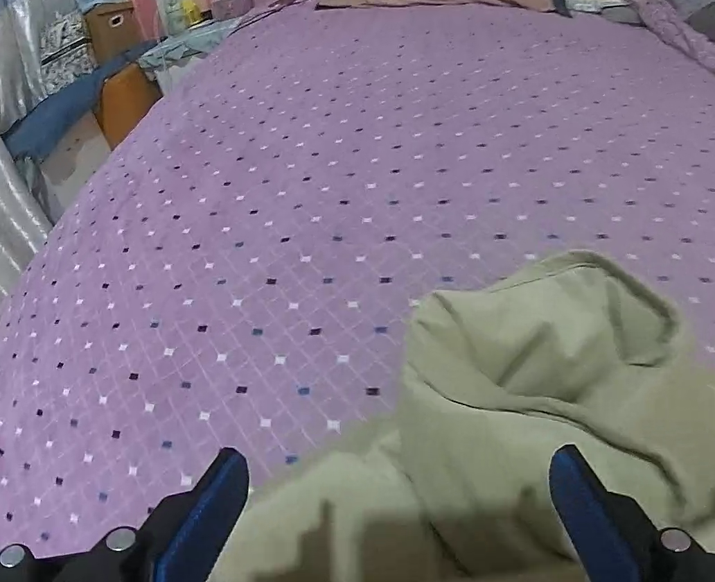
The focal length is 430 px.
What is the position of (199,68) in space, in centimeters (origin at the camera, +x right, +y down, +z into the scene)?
(-41.6, -58.6, 95.0)

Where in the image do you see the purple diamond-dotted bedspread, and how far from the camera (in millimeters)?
(326,189), 468 millimeters

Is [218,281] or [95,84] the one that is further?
[95,84]

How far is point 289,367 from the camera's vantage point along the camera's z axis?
0.32m

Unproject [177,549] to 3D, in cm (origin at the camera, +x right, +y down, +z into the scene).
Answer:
(-3.6, 4.7, 6.5)

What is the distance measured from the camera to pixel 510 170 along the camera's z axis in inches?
18.25

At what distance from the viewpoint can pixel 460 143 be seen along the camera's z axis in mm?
513

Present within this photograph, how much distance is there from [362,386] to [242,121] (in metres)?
0.52

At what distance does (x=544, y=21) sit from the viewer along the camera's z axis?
982mm

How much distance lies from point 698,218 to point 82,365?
69.4 cm

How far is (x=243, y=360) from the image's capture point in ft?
1.07

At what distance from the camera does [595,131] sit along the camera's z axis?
0.53m

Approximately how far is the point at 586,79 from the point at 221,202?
2.279 ft

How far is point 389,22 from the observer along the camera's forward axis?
0.98 meters

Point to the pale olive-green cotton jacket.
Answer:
(535, 424)

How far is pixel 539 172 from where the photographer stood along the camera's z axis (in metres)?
0.46

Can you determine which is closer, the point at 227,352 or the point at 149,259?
the point at 227,352

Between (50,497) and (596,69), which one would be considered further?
(596,69)

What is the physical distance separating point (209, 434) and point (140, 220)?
0.32 m
